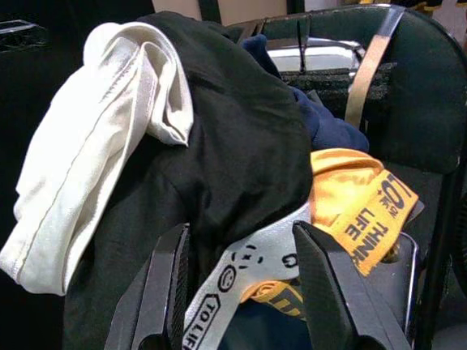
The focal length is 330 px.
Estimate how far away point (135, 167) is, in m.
0.179
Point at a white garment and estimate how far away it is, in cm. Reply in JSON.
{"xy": [86, 177], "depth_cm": 16.1}
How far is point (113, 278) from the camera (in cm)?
15.5
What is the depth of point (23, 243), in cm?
16.9
